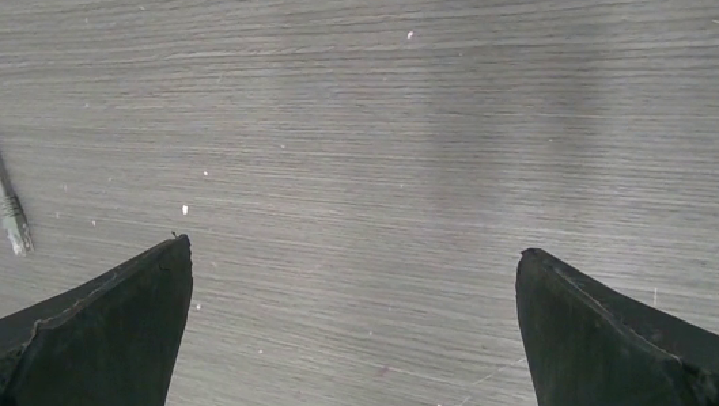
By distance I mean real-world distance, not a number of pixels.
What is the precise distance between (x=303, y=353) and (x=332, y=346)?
0.79 inches

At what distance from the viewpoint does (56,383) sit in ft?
0.282

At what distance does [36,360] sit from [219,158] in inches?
10.43

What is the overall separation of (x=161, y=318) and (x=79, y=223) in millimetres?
307

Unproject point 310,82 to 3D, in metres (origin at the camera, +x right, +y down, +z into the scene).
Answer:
(-0.025, -0.063, 0.304)

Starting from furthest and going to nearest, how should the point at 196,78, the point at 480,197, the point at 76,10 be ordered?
1. the point at 76,10
2. the point at 196,78
3. the point at 480,197

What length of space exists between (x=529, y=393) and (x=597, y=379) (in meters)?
0.211

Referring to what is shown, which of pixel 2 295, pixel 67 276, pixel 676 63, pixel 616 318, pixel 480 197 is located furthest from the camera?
pixel 2 295

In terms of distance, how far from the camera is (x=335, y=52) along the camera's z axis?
0.965ft

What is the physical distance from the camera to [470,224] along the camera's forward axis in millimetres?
285

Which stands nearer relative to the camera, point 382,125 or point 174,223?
point 382,125

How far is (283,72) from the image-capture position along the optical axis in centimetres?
30.9

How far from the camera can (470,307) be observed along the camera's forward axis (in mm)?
295

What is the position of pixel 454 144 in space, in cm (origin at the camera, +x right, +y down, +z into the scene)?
(4.5, -2.8, 28.0)

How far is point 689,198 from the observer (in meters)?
0.244

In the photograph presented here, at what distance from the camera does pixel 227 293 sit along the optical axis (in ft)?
1.174

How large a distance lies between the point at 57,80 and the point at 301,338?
0.230m

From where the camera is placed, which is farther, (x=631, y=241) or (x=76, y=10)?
(x=76, y=10)

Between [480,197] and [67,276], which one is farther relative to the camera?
[67,276]

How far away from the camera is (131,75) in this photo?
1.154 ft

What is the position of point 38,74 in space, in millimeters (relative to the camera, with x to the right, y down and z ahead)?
(-212, -85, 384)

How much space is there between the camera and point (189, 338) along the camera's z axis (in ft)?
1.243

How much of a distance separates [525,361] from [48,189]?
0.330 metres
